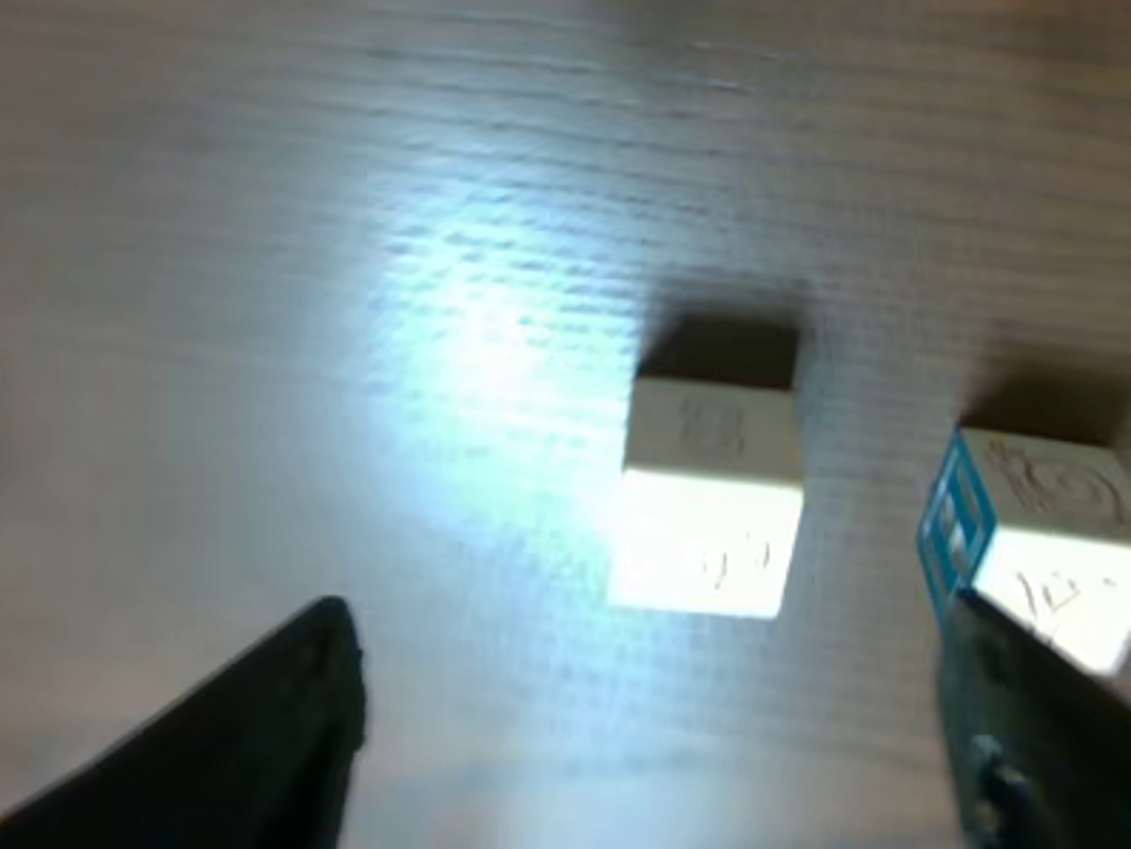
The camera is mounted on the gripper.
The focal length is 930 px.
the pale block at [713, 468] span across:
1.2 in.
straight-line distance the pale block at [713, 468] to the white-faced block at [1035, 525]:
2.1 in.
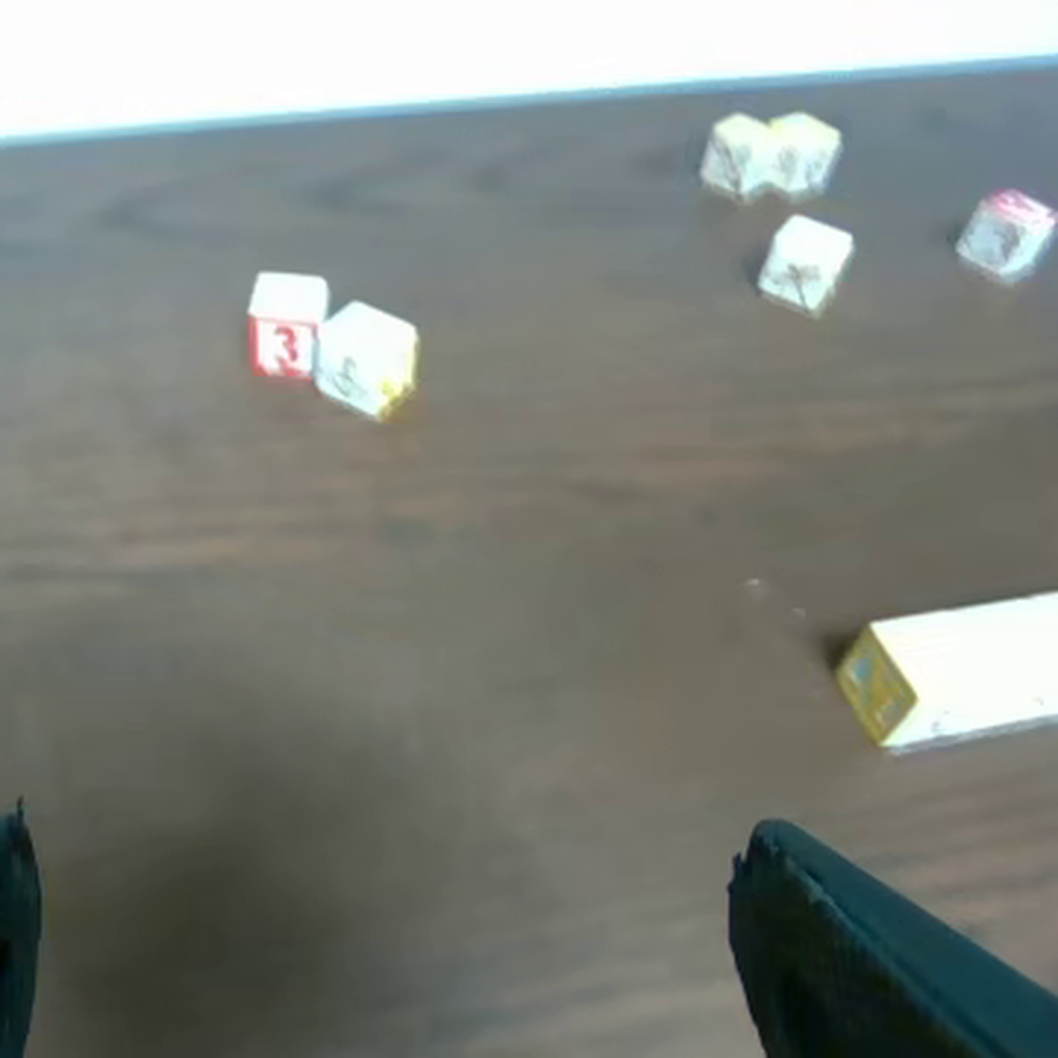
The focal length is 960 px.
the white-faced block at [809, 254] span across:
1.4 in.
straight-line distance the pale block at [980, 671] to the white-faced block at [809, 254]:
9.3 in.
